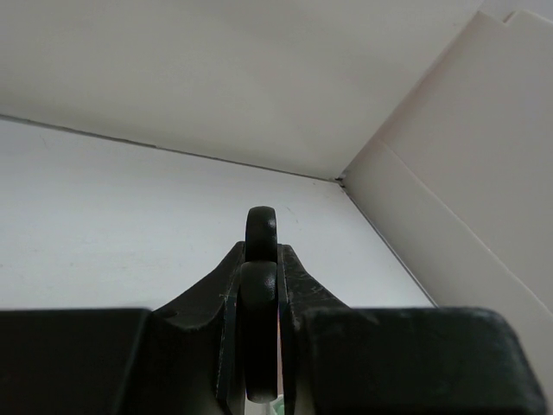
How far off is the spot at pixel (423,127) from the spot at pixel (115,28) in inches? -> 26.4
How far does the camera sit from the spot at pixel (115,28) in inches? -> 16.9
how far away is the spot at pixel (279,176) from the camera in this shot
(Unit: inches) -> 29.0
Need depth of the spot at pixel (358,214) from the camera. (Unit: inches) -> 32.4
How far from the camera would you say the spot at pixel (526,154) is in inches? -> 25.8
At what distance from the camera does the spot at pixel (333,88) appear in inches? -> 26.4
